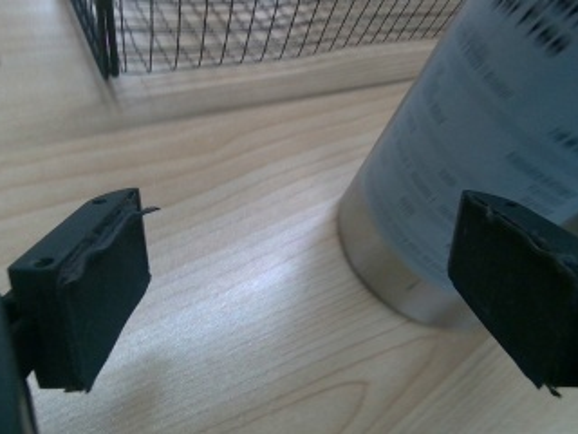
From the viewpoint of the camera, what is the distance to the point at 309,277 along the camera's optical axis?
0.167 m

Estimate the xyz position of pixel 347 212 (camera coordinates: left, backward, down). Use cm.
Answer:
(-2.6, -17.3, -0.2)

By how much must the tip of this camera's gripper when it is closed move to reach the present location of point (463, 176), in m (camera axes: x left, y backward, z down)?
(-0.044, -0.002, -0.014)

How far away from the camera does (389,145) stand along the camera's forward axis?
0.463ft

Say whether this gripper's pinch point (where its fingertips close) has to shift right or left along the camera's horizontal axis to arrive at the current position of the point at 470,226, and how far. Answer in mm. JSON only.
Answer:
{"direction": "right", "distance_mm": 37}

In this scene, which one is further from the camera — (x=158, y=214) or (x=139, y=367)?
(x=158, y=214)

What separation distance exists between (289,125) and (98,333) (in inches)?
6.47

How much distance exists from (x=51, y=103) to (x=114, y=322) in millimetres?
150

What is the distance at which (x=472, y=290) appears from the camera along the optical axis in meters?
0.094

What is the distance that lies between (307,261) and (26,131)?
140mm

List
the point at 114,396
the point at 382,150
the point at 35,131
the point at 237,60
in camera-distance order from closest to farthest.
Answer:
1. the point at 114,396
2. the point at 382,150
3. the point at 35,131
4. the point at 237,60

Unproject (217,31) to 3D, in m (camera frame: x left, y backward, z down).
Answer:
(0.045, -0.247, -0.118)

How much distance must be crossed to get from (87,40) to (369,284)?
0.647 ft

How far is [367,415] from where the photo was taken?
0.141m

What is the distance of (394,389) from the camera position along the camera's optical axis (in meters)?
0.149

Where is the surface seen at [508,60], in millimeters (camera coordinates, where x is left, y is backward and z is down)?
(-52, -94, -37)

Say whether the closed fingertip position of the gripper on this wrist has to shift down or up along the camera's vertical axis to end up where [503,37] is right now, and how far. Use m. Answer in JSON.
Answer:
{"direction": "up", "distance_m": 0.045}

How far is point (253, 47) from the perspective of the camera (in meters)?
0.248

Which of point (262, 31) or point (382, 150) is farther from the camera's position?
point (262, 31)

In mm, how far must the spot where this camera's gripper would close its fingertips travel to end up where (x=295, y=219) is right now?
71

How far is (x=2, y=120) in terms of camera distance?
0.172 meters

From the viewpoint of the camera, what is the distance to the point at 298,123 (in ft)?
0.722

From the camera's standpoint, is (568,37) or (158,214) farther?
(158,214)

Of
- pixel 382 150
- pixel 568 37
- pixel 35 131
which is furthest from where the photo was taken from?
pixel 35 131

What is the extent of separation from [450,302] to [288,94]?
5.77 inches

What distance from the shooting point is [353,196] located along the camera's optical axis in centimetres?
17.0

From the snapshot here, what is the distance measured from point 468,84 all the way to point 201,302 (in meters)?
0.115
